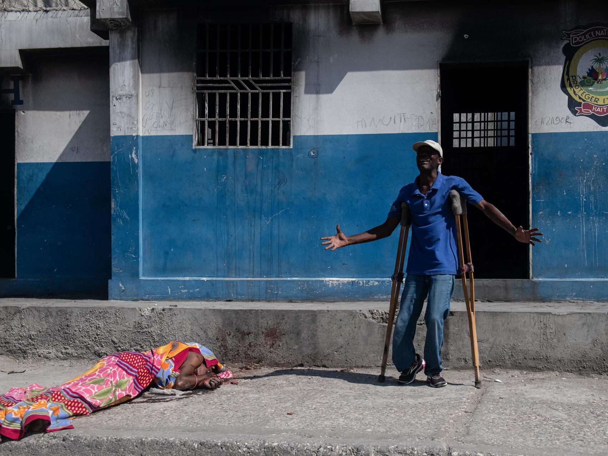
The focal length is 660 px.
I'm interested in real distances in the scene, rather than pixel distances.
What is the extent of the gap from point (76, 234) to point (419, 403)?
189 inches

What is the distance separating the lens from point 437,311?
4882 millimetres

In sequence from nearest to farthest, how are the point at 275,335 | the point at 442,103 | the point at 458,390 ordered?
the point at 458,390
the point at 275,335
the point at 442,103

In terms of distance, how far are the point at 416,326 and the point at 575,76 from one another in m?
2.92

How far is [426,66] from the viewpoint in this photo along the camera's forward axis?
22.0 ft

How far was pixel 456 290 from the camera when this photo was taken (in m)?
6.55

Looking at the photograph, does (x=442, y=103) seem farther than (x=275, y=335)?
Yes

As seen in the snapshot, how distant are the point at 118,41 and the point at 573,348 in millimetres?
5344

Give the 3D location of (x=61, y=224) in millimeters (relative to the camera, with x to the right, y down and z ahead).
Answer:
(-2828, -44, 7743)

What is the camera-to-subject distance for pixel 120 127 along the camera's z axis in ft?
22.9

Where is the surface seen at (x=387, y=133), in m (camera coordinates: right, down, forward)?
(0.85, -0.96, 6.72)

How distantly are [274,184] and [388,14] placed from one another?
6.79 ft

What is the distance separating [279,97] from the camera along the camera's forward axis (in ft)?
22.7

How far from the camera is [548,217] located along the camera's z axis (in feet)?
21.4

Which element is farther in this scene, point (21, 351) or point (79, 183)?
point (79, 183)

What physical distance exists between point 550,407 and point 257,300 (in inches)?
124

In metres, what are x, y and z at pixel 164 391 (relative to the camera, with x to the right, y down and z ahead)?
(-1.07, 1.26, 5.12)

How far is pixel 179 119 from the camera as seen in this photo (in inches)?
276

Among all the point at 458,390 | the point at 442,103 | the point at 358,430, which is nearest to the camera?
the point at 358,430

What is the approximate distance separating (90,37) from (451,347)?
5.14 m

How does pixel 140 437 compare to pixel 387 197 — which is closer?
pixel 140 437

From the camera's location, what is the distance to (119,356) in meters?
5.05

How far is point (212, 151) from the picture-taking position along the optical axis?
694cm
